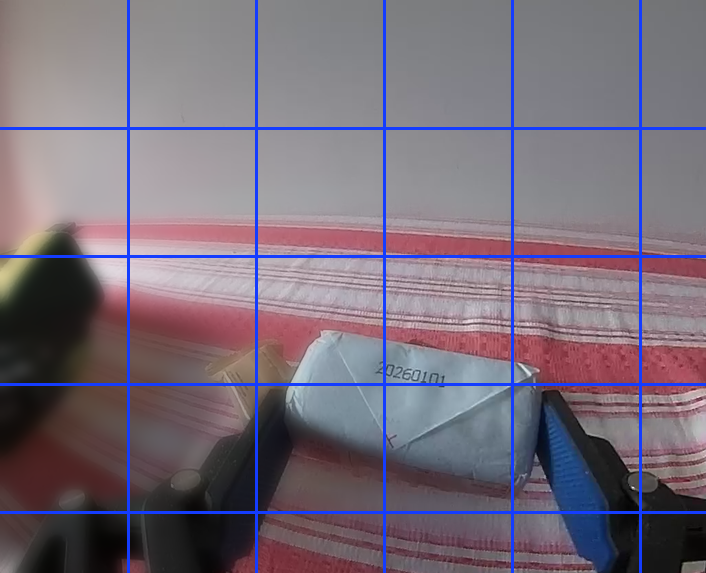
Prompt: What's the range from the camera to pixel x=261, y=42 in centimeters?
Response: 42.1 cm.

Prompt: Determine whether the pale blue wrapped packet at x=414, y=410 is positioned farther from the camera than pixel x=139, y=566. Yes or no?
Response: No.

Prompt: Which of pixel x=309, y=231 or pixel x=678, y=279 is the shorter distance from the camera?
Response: Pixel x=678, y=279 is in front.

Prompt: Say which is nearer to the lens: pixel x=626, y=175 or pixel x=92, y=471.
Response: Looks like pixel x=92, y=471.

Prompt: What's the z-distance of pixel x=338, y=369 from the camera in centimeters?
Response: 11.3 cm or so.

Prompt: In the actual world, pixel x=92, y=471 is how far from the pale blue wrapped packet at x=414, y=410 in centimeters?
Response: It's about 19.8 cm.

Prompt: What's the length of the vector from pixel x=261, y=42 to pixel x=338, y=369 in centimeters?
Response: roughly 44.4 cm

